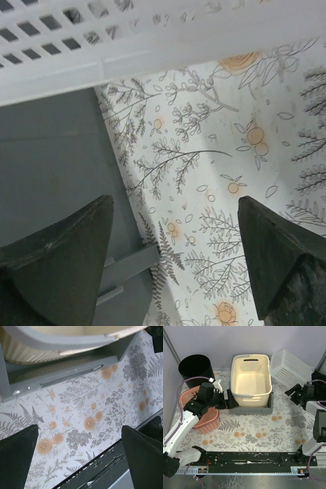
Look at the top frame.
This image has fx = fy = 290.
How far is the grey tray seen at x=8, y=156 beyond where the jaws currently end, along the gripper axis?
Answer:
Close to 72 mm.
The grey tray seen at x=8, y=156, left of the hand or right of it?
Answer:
I'm going with left.
